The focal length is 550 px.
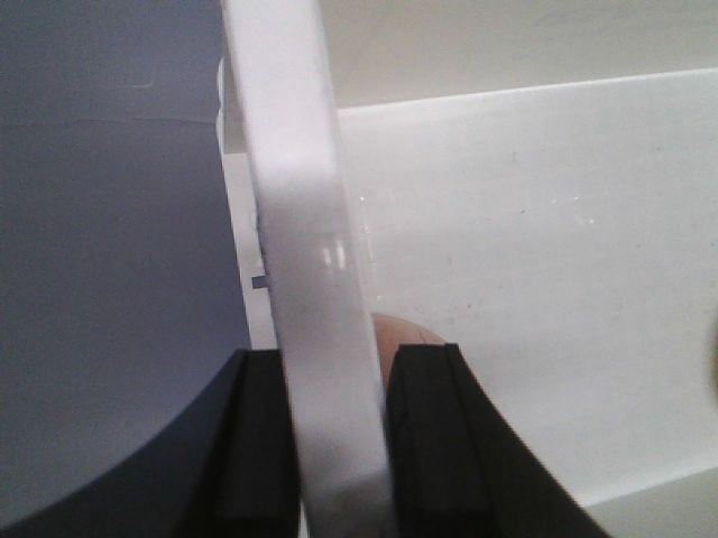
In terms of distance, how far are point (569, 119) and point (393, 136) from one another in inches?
4.45

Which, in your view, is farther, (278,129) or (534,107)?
(534,107)

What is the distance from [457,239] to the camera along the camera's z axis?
33.3 centimetres

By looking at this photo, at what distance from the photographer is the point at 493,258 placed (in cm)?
33.8

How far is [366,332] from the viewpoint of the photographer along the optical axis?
8.4 centimetres

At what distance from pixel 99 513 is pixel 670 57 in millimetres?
392

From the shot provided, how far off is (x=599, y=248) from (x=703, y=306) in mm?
87

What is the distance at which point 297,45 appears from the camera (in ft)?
0.277

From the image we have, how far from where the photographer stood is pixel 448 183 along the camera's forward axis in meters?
0.328

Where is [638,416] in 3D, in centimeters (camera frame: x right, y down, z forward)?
(19.0, 11.1, 35.8)

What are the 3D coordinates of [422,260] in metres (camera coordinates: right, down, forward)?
(0.046, 0.009, 0.328)

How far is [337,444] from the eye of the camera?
0.082 metres

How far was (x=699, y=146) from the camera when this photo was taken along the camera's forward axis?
0.367 m

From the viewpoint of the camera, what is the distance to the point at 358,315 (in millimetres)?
83

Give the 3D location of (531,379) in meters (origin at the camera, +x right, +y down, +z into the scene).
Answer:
(0.114, 0.082, 0.339)

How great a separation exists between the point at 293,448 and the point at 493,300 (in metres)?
0.272

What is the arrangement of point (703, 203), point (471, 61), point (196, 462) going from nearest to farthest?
point (196, 462) → point (471, 61) → point (703, 203)

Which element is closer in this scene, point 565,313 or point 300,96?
point 300,96

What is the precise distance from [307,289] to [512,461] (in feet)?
0.121

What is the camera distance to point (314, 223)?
0.270 feet

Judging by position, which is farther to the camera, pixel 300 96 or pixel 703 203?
pixel 703 203

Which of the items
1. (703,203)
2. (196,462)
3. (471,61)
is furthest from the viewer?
(703,203)

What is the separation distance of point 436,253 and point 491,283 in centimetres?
4.0
